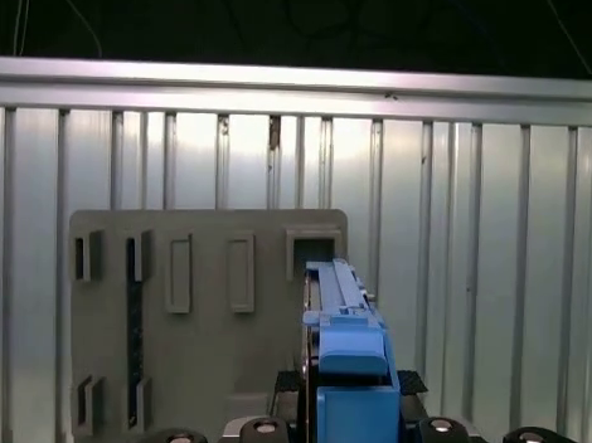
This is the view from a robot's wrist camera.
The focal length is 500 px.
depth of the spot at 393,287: 0.396 meters
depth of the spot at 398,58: 1.210 meters
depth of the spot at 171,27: 1.192 meters
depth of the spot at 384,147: 0.389 meters
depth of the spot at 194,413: 0.388 meters
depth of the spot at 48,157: 0.381 meters
